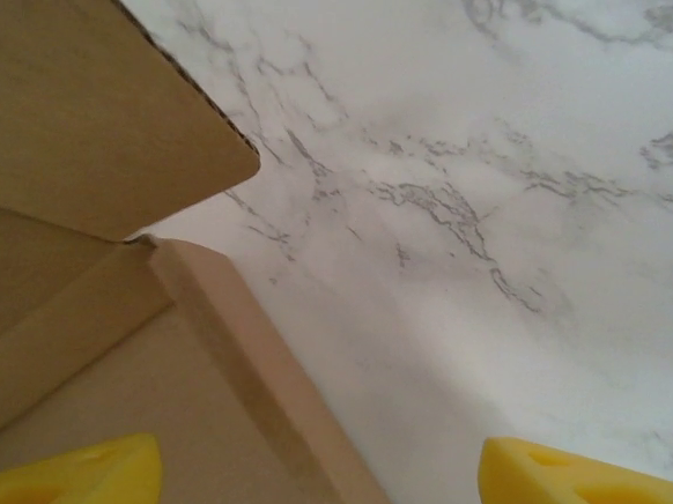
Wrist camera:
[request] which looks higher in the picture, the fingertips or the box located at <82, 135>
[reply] In the picture, the box located at <82, 135> appears higher than the fingertips.
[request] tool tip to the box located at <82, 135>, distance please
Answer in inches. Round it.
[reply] The box located at <82, 135> is 3 in away.
